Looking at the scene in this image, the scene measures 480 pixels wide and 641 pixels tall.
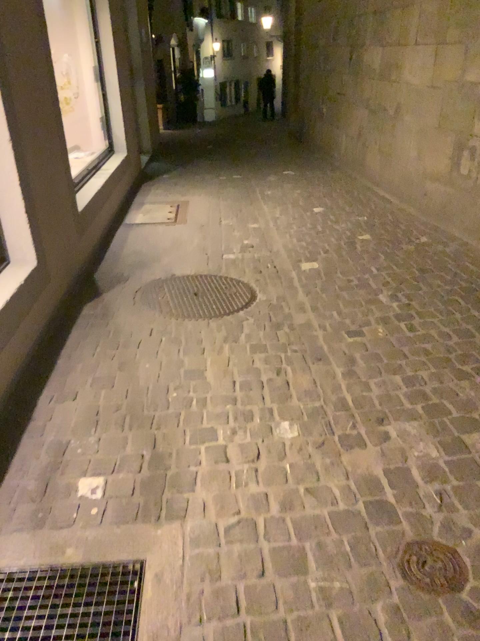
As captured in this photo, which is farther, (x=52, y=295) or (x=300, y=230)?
(x=300, y=230)

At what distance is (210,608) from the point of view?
4.65 ft

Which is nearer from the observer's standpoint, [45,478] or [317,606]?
[317,606]

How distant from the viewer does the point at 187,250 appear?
4.02 metres

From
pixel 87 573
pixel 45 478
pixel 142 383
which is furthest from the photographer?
pixel 142 383

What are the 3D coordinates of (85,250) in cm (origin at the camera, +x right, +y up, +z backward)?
(-106, 43, -365)

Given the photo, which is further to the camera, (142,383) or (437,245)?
(437,245)

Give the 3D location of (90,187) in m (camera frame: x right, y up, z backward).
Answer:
(-1.21, 1.02, -4.28)

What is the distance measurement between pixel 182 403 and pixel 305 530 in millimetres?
820

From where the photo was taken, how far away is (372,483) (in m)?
1.79

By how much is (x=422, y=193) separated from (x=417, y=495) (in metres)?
3.11

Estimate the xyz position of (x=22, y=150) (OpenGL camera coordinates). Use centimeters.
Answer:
(-106, 80, -260)

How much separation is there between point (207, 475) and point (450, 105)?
3294 millimetres

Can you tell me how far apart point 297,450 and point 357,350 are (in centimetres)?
78

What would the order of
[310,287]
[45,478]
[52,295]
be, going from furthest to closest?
[310,287]
[52,295]
[45,478]

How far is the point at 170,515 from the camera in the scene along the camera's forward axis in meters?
1.71

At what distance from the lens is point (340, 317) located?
2.89 meters

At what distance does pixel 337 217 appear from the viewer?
4613 mm

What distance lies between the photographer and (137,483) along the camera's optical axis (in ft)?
6.04

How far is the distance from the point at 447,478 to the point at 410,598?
49 centimetres

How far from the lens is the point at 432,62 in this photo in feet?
13.2

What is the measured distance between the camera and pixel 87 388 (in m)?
2.37

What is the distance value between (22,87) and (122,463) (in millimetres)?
1963
